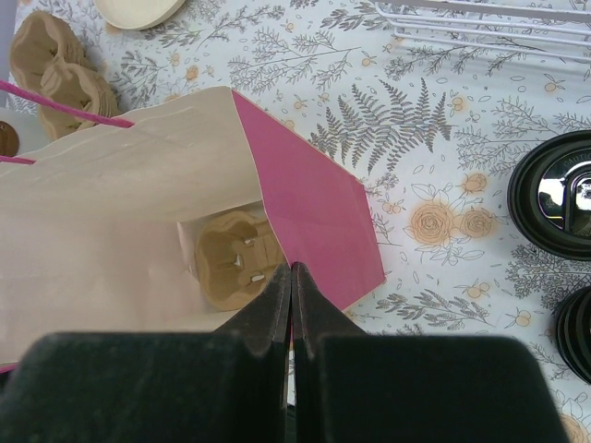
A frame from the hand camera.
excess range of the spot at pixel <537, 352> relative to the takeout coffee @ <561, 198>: 4 inches
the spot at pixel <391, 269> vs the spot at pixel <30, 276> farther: the spot at pixel <391, 269>
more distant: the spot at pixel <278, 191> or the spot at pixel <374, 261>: the spot at pixel <374, 261>
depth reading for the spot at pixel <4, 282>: 9 inches
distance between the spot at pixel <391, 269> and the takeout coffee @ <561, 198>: 7 inches
